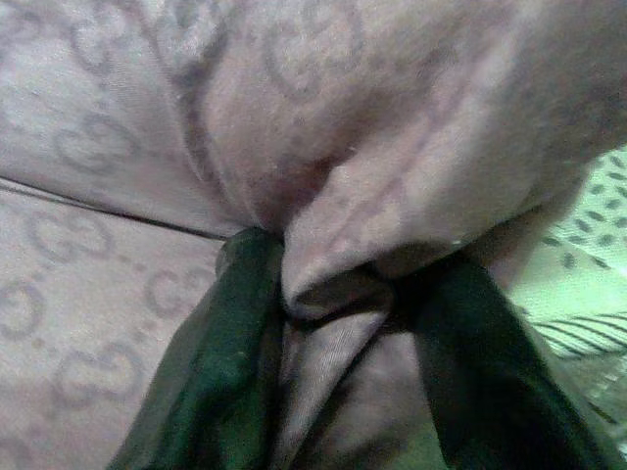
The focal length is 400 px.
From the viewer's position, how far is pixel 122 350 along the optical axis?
0.271 feet

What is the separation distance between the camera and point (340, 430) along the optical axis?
7.9 cm

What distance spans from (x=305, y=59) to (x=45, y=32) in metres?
0.061

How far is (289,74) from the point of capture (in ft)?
0.200

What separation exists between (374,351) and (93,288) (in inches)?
2.51

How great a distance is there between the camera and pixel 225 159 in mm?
76

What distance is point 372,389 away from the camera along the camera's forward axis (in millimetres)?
82

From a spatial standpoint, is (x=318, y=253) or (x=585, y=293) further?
(x=585, y=293)

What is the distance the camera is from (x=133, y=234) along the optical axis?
0.100m

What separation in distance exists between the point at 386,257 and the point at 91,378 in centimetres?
6.1

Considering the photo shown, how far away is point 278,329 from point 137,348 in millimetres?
32

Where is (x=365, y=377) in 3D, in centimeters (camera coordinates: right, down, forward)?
(1.1, 3.0, 8.2)

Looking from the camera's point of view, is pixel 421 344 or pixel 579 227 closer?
pixel 421 344

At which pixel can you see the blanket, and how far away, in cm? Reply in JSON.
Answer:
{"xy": [323, 126], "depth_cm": 6.1}

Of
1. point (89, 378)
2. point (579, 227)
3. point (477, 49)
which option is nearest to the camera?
point (477, 49)

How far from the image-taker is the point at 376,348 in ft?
0.277

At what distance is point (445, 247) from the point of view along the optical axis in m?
0.065

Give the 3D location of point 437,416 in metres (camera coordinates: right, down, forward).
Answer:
(0.023, 0.034, 0.074)
